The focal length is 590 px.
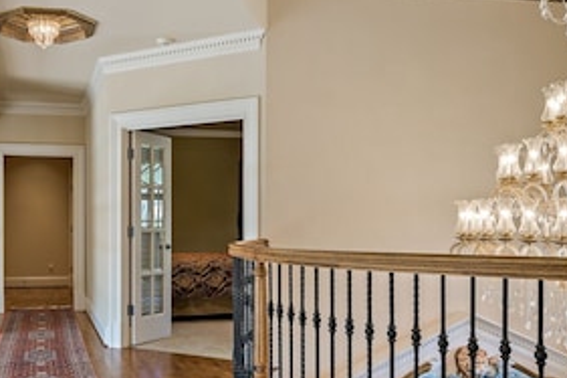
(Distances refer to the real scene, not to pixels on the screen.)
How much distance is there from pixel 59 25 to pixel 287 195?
206 cm

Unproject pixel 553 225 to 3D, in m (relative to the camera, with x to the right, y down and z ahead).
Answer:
(1.47, 0.22, 3.74)

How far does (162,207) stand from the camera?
5.61 meters

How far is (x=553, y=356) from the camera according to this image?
4.87 m

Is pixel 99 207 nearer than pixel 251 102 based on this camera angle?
No

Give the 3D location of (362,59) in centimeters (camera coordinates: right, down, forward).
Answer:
(54, -96, 478)

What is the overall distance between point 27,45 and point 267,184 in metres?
2.33

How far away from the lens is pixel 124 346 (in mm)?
4949

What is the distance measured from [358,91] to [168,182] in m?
2.04

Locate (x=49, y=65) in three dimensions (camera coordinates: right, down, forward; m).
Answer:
(-2.21, -1.17, 5.35)

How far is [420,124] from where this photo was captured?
16.2 feet

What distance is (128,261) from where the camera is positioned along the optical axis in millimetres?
5121

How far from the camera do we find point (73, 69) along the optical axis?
18.1 feet

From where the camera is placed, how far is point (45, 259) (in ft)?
31.3

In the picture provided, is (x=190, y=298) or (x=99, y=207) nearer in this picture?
(x=99, y=207)

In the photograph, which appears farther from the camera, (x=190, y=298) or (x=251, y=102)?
(x=190, y=298)

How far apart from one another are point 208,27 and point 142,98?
1007 millimetres

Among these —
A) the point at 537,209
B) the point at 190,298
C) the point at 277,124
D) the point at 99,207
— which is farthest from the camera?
the point at 190,298

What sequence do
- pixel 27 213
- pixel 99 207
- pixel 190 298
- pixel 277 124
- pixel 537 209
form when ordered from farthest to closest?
1. pixel 27 213
2. pixel 190 298
3. pixel 99 207
4. pixel 277 124
5. pixel 537 209

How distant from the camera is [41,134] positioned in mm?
6832

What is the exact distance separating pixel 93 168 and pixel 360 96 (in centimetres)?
302

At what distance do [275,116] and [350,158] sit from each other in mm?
660

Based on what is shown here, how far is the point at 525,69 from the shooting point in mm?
5333
